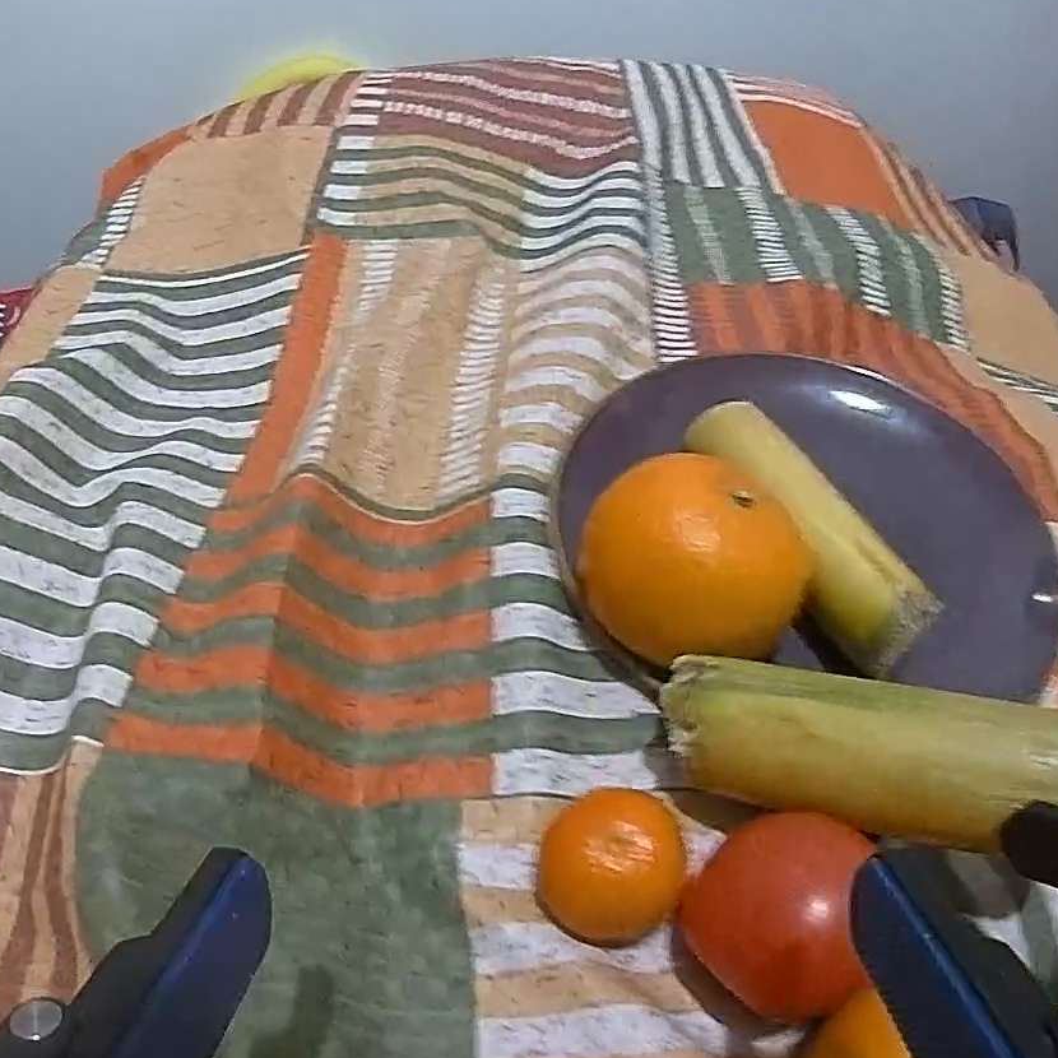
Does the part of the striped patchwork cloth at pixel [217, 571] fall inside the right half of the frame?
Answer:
no
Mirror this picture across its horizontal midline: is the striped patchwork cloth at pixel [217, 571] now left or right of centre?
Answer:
left
